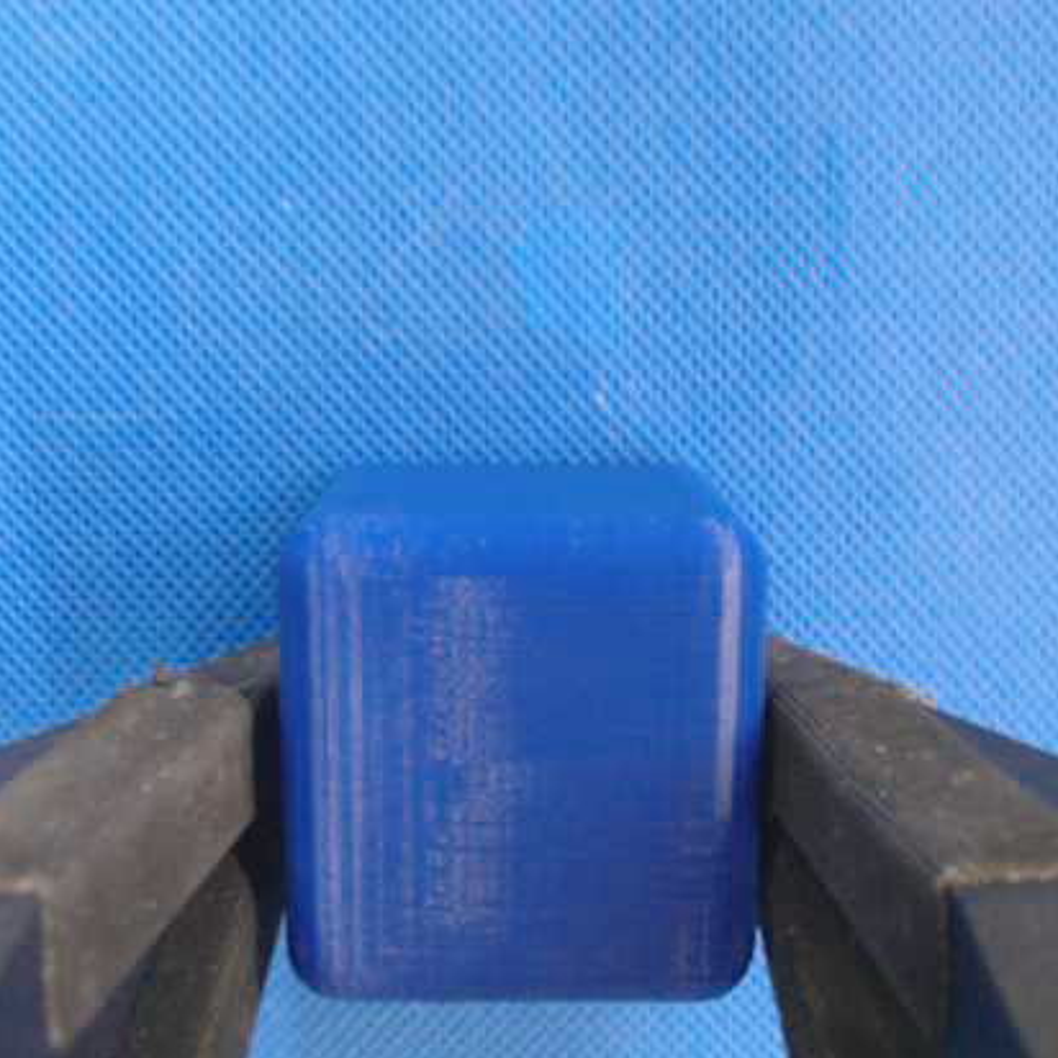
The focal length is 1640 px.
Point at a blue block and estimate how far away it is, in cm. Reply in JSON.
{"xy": [522, 648], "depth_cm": 12.6}
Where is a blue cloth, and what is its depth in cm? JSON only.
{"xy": [974, 283], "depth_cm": 16.0}
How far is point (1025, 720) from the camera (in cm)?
17.2
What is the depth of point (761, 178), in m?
0.157
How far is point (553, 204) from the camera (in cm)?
15.8
